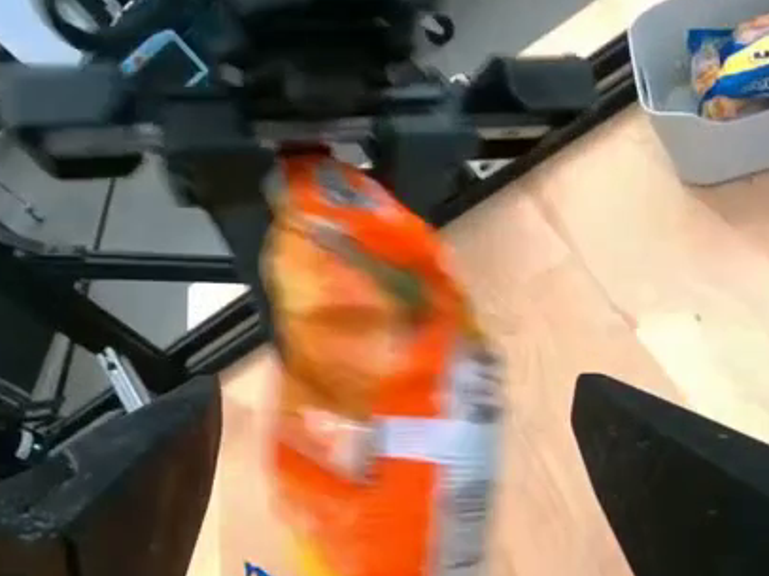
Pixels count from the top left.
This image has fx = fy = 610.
Does a rightward nudge carry the grey bin seen at <760, 110> toward the centre or away from the centre of the image? -> away from the centre
Is the grey bin seen at <760, 110> farther from the left or right edge of the photo? -> left
